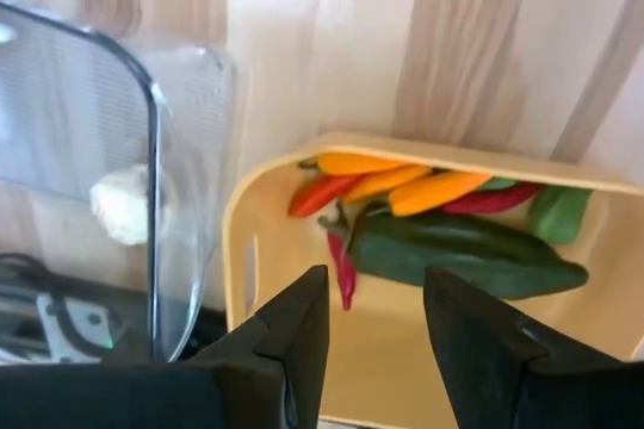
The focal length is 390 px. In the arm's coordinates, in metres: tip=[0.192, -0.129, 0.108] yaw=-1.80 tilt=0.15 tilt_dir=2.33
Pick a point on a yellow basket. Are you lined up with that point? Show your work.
Yellow basket: pixel (641, 314)
Spot straight below the gripper: (378, 173)
Error right in the image: about 0.132 m
Error up in the image: about -0.062 m
Image right, in the arm's axes = (cos(yaw), sin(yaw)) = (cos(-1.80), sin(-1.80)) = (-0.227, -0.974)
Image up, in the arm's axes = (-sin(yaw), cos(yaw)) = (0.974, -0.227)
Move = error right * image right + error up * image up = 0.132 * (-0.227, -0.974) + (-0.062) * (0.974, -0.227) = (-0.090, -0.114) m
Target = tip + move = (0.192, -0.129) + (-0.090, -0.114) = (0.102, -0.243) m
Length of the move = sqrt((-0.090)^2 + (-0.114)^2) = 0.145 m
Lined up (within 0.02 m)? 0.145 >= 0.02, so no
